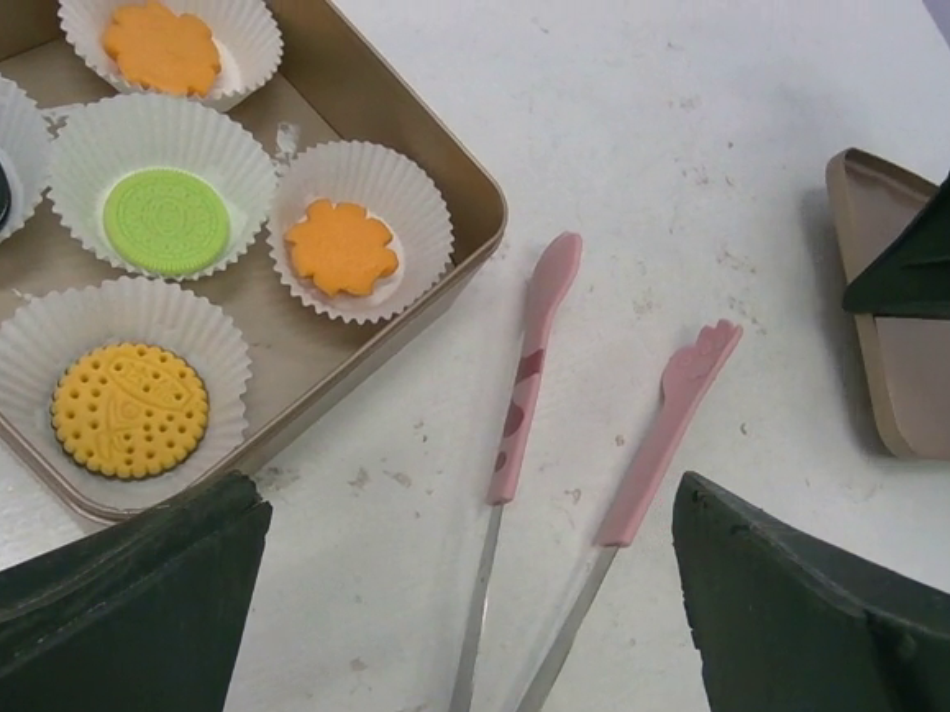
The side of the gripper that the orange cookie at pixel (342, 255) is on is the left.
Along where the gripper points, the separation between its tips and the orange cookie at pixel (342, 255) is 14.5 centimetres.
